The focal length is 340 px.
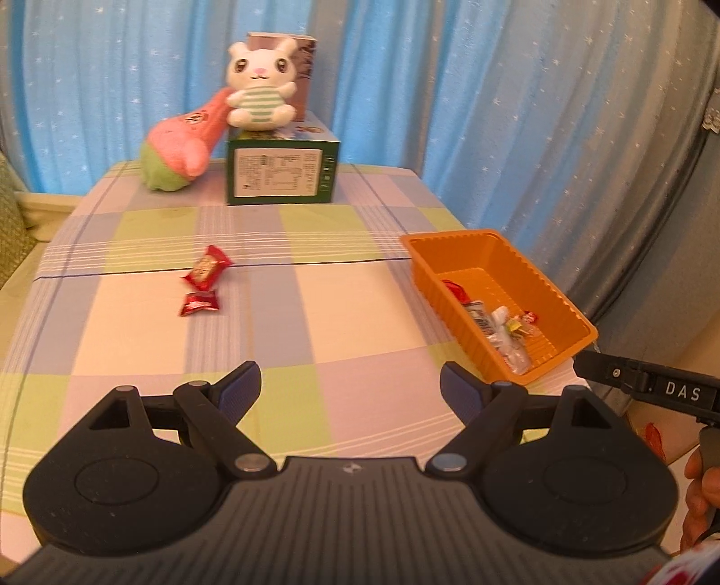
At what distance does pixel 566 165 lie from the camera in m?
0.89

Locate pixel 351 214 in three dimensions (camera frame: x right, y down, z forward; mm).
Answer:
(1, -132, 631)

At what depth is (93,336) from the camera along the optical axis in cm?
32.1

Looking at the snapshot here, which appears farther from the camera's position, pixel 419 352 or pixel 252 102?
pixel 252 102

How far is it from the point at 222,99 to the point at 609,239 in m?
1.41

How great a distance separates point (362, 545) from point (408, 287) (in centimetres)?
47.3

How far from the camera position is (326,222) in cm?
59.2

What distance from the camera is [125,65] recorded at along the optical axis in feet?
2.16

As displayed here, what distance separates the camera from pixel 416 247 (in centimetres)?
49.4

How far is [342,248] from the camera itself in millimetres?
544

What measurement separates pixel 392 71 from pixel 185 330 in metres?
0.81

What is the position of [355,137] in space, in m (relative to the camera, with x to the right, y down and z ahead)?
(0.013, -0.424, 0.911)

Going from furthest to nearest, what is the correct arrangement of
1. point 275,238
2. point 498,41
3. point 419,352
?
point 498,41 > point 275,238 > point 419,352

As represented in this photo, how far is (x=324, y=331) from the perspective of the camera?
0.41 m

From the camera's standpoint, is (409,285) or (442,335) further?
(409,285)

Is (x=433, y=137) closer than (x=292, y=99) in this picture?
No

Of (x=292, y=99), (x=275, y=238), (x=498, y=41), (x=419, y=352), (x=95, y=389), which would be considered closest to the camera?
(x=95, y=389)

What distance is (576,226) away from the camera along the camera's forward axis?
1004 mm

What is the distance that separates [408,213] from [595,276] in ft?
3.43

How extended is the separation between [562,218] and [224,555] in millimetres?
1282

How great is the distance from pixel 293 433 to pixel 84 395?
0.24 m

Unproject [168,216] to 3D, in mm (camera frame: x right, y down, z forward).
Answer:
(-321, -120, 523)

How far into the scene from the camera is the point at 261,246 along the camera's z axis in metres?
0.51
